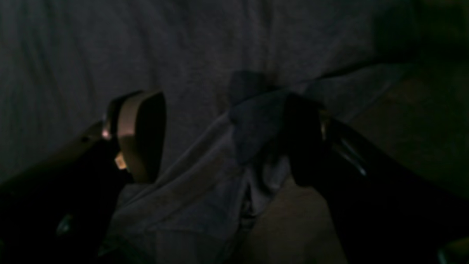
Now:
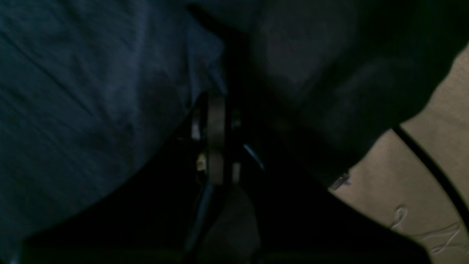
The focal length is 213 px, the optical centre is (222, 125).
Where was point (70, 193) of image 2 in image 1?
[183, 197]
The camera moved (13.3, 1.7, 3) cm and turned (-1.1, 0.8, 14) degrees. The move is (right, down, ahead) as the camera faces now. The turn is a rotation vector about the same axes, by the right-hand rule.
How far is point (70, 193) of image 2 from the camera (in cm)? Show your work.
Same point in image 1: (183, 197)
Lens distortion: small
Corrected for the turn = (183, 197) rotated by (1.1, -0.8, -14) degrees = (198, 200)
Shift in x = 198 - 70 = 128 px
Pixels from centre = 198 - 222 = -24 px
Depth = (focal length * move right - pixels from centre * move ahead) / shift = (213 * 13.3 - (-24) * 3) / 128 = (2832.9 - (-72)) / 128 = 2904.9 / 128 = 22.7 cm
